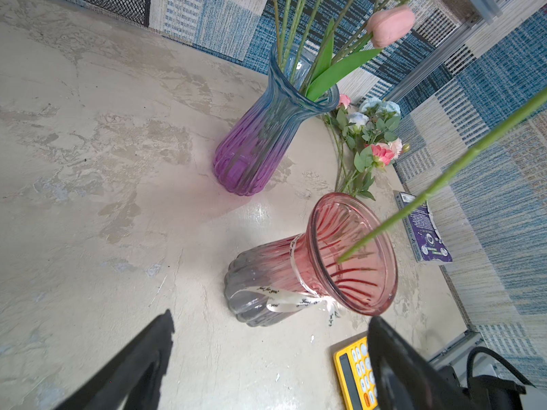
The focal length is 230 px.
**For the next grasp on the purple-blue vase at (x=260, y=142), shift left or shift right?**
left

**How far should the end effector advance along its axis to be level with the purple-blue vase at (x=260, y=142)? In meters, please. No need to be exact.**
approximately 0.26 m

